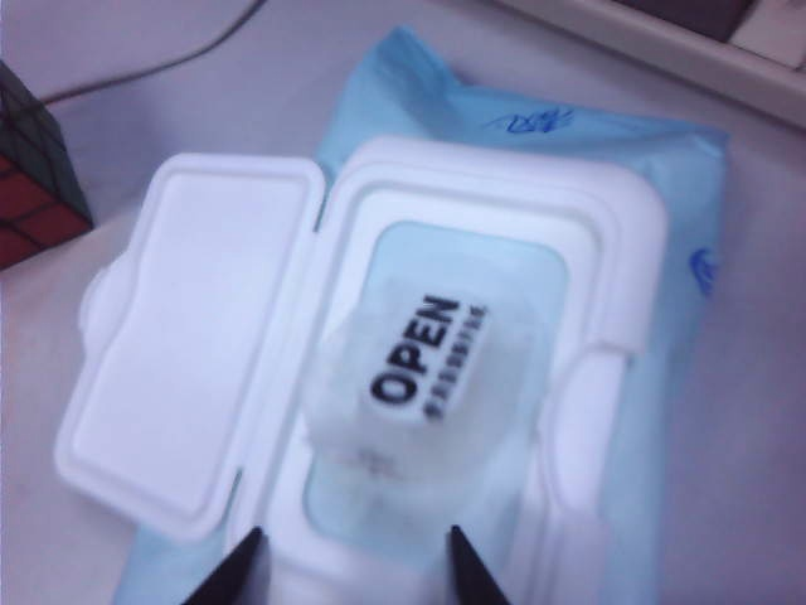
* **TCP aim correction toward the sky blue wet wipes packet near [529, 140] (centimeters):** 4.2 to the right / 3.3 up
* **fingers to the sky blue wet wipes packet near [529, 140] forward along the gripper's axis (centimeters):** 11.0
